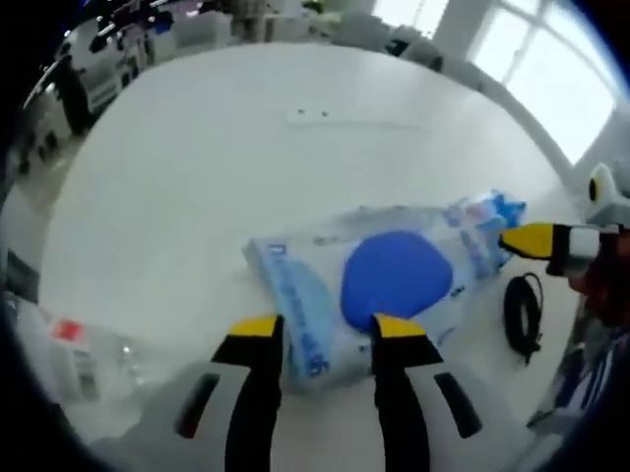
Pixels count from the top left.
the spot at pixel <380, 147> observed depth: 0.250 metres.
Euclidean the spot at pixel <440, 351>–the spot at pixel <421, 233>: 0.110 metres.
the spot at pixel <299, 305> camera distance: 0.129 metres.
the spot at pixel <434, 339> distance from lens: 0.142 metres.
the spot at pixel <331, 229> distance from lens: 0.161 metres.
the spot at pixel <421, 233> z-depth: 0.176 metres.
distance from camera to the spot at pixel <199, 127>: 0.219 metres.
